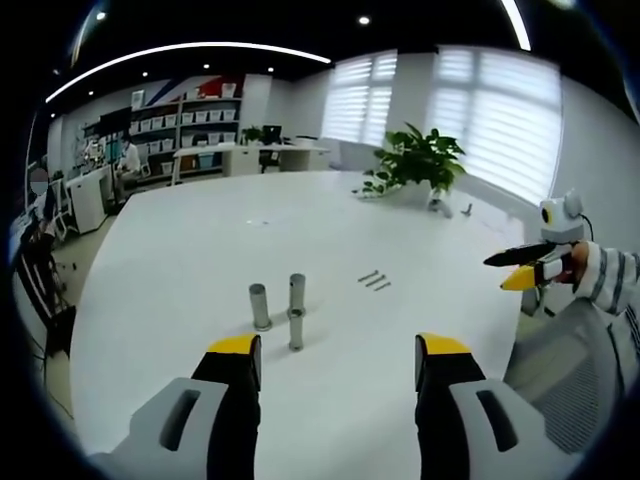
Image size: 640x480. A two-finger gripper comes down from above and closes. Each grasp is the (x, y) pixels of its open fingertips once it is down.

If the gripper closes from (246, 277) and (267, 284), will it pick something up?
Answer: No

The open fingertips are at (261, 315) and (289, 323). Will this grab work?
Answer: No

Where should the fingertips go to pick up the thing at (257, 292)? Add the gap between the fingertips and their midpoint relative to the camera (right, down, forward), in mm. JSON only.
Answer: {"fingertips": [[247, 323], [269, 292]], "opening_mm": 58, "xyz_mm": [-92, 75, 239]}

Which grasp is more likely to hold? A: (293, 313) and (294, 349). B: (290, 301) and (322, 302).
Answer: A

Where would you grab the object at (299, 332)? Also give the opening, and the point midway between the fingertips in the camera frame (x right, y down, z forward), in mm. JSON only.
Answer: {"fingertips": [[288, 338], [303, 323]], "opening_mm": 28, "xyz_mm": [-43, 96, 222]}

